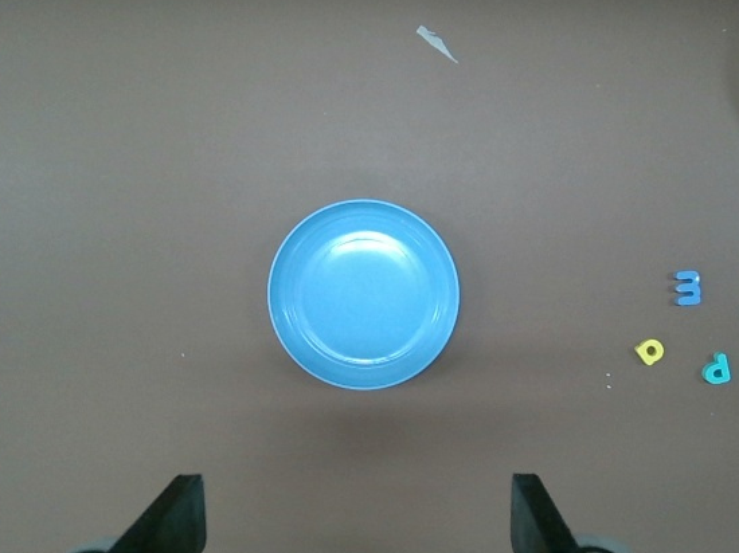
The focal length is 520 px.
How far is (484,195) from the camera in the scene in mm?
546

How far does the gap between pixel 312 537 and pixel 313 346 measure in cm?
22.2

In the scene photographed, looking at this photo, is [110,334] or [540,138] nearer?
[540,138]

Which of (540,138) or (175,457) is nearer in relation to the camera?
(540,138)

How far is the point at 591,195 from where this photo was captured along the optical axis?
538 mm

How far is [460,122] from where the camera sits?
0.542m

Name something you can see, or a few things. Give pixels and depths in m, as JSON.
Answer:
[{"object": "blue plate", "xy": [363, 295], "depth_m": 0.554}]

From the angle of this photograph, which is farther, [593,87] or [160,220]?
[160,220]

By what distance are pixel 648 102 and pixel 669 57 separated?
5.0cm

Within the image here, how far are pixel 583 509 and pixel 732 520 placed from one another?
6.51 inches

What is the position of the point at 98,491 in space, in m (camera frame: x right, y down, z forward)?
(-0.307, 0.245, 0.595)

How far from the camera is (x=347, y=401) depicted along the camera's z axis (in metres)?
0.570

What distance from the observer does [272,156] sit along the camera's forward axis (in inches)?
21.94

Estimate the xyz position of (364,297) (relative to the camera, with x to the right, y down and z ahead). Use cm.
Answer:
(-0.5, 2.2, 55.4)

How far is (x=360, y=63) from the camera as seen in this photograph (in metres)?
0.545

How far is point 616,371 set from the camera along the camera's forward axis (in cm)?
54.8

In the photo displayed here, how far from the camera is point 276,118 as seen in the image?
55.4cm

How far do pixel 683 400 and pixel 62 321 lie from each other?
0.686 m
